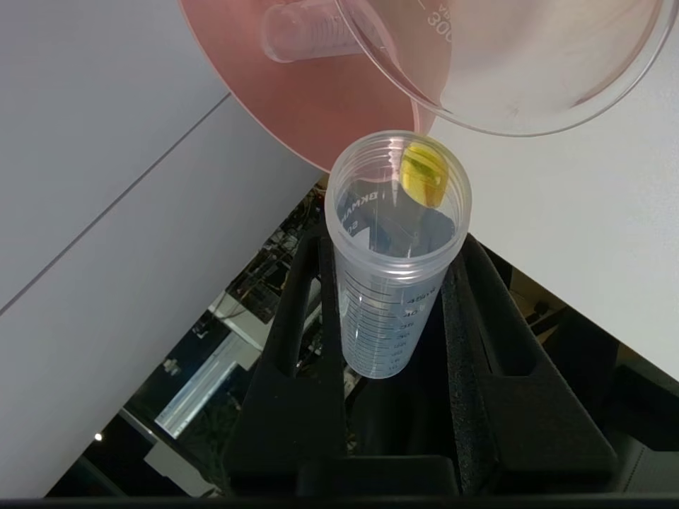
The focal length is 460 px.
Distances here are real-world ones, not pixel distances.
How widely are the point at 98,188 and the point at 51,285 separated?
0.311ft

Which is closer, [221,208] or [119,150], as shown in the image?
[119,150]

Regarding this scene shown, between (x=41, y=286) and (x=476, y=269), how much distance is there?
38.5cm

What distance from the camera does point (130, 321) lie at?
21.03 inches

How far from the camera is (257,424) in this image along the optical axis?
0.073 metres

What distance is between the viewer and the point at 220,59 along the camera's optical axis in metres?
0.269

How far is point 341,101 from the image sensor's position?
284 millimetres

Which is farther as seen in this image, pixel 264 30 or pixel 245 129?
pixel 245 129

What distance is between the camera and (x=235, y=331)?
283.3cm

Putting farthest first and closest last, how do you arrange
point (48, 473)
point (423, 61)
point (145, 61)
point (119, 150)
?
1. point (48, 473)
2. point (119, 150)
3. point (145, 61)
4. point (423, 61)

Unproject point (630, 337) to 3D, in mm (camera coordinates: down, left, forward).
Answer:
(67, -234, 358)

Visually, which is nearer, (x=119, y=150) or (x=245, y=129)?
(x=119, y=150)

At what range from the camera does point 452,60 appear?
0.259 meters

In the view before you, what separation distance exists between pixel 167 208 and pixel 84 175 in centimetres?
11.9

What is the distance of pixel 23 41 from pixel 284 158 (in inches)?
15.32

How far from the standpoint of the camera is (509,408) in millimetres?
72

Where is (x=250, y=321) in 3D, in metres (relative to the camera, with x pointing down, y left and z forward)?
(0.395, 0.522, 2.721)

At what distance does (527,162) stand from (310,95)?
142mm

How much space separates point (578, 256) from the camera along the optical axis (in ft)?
1.055

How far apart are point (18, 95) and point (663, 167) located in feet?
1.161

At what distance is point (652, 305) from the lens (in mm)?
310

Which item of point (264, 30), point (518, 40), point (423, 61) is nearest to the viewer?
point (423, 61)

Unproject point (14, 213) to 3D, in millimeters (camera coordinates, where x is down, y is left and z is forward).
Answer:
(-28, 220, 312)
